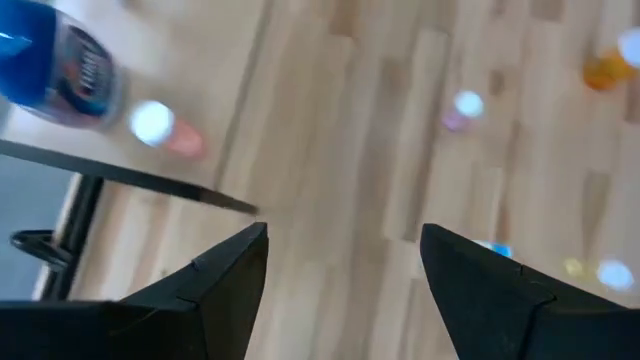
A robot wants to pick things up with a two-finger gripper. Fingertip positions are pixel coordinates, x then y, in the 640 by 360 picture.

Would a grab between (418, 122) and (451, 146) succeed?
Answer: No

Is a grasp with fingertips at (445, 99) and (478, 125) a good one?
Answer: Yes

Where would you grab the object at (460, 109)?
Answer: [[445, 101], [474, 128]]

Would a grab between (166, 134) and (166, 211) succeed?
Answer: No

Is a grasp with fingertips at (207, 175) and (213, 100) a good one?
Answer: No

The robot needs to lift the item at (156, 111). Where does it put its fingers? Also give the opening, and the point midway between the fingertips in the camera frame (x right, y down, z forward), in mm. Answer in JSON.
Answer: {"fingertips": [[156, 163], [191, 107]], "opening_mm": 48, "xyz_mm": [-108, -35, 236]}

